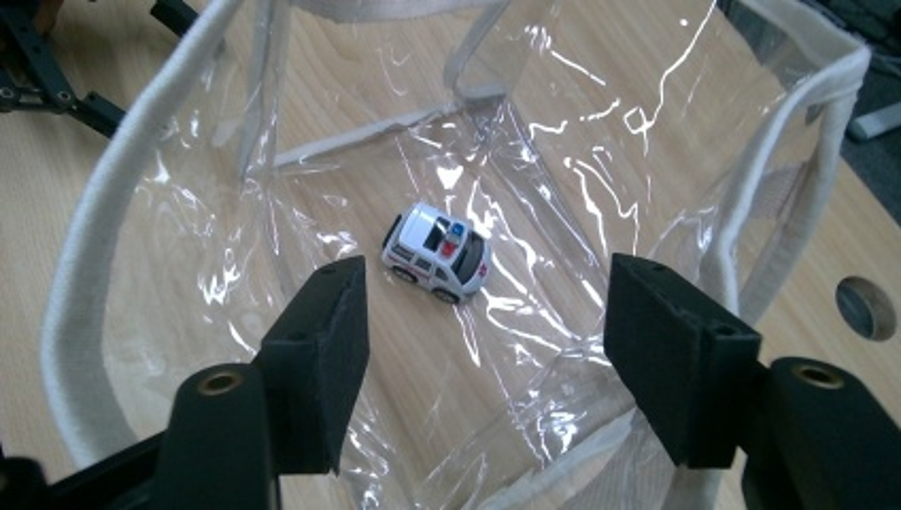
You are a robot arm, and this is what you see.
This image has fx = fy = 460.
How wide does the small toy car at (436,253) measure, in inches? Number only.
2.4

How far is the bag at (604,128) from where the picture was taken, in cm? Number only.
35.2

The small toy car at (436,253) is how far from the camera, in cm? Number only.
25.1

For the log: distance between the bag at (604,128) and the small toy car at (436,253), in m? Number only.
0.188

